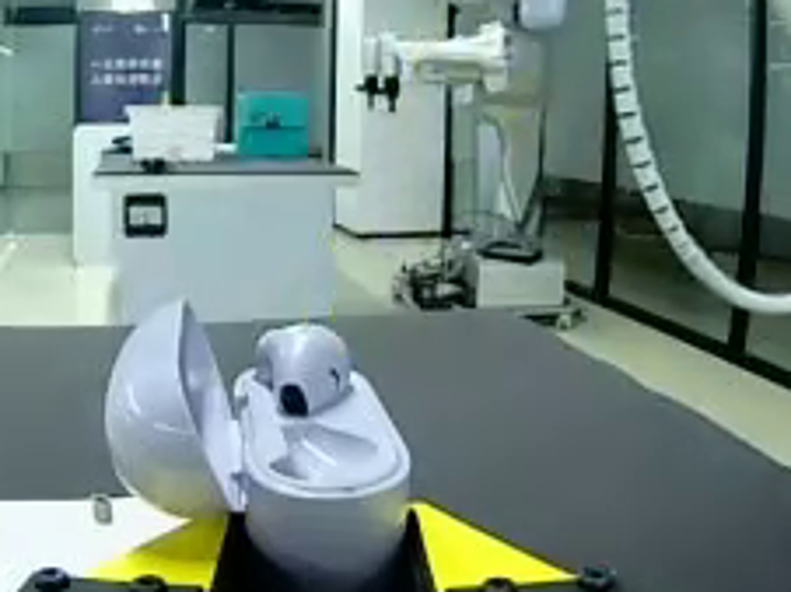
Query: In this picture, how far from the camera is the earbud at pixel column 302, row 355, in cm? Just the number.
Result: 11.8
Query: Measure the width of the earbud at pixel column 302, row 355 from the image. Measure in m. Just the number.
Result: 0.015
